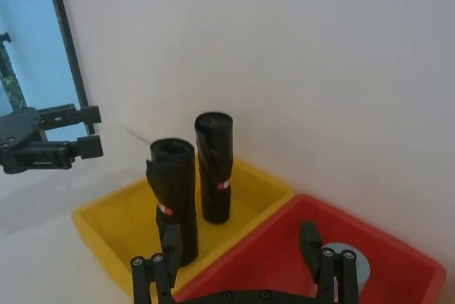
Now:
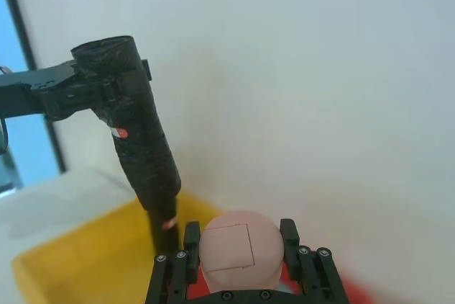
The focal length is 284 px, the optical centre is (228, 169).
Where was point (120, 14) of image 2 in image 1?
out of view
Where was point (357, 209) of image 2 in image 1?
[440, 174]
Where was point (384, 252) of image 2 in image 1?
out of view
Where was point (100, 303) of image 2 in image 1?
hidden
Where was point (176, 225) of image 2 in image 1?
[229, 186]
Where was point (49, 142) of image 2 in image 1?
[79, 101]
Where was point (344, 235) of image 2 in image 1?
[418, 202]
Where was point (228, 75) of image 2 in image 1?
[304, 25]
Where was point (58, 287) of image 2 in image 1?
[111, 242]
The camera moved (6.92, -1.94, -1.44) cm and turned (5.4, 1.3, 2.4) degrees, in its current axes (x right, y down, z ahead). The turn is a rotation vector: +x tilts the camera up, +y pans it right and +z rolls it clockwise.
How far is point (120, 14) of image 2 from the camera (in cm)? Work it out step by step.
In image 1: out of view, so can't triangulate
Estimated depth: about 42.1 cm
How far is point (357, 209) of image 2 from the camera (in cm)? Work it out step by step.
In image 1: (440, 174)
Lens distortion: small
With the camera's turn undone = (440, 174) rotated by (-5.4, -1.3, -2.4) degrees = (432, 192)
Disparity in x = 432 - 357 = 75 px
Pixels from centre = 432 - 228 = 204 px
Depth = (focal length * move right - pixels from centre * move ahead) / disparity = (284 * 6.92 - 204 * (-1.44)) / 75 = (1965.28 - (-293.76)) / 75 = 2259.04 / 75 = 30.1 cm
